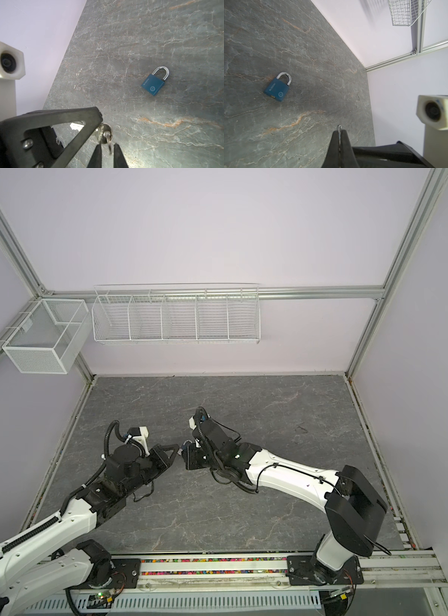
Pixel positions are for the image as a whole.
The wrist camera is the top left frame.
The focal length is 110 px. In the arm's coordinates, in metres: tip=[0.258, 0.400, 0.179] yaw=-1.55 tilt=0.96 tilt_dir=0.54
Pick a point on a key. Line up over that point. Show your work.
Key: at (104, 132)
Where the gripper would land: (150, 137)
Error right in the image ≈ -0.004 m
Error up in the image ≈ 0.015 m
Image right, in the arm's axes = (cos(yaw), sin(yaw)) = (cos(-1.55), sin(-1.55)) = (0.021, -1.000)
Image up, in the arm's axes = (-sin(yaw), cos(yaw)) = (1.000, 0.021)
Move = error right × image right + error up × image up = -0.004 × (0.021, -1.000) + 0.015 × (1.000, 0.021) = (0.015, 0.004) m
Target = tip + move = (0.258, 0.400) + (0.015, 0.004) = (0.273, 0.404) m
Length of the move = √(0.015² + 0.004²) = 0.016 m
Lined up already (within 0.02 m)? 0.016 < 0.02, so yes
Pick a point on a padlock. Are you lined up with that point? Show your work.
Padlock: at (154, 84)
Where the gripper would land: (150, 137)
Error right in the image ≈ 0.024 m
Error up in the image ≈ 0.103 m
Image right, in the arm's axes = (cos(yaw), sin(yaw)) = (cos(-1.55), sin(-1.55)) = (0.021, -1.000)
Image up, in the arm's axes = (-sin(yaw), cos(yaw)) = (1.000, 0.021)
Move = error right × image right + error up × image up = 0.024 × (0.021, -1.000) + 0.103 × (1.000, 0.021) = (0.104, -0.022) m
Target = tip + move = (0.258, 0.400) + (0.104, -0.022) = (0.362, 0.378) m
Length of the move = √(0.104² + (-0.022)²) = 0.106 m
Lined up (within 0.02 m)? 0.106 ≥ 0.02, so no
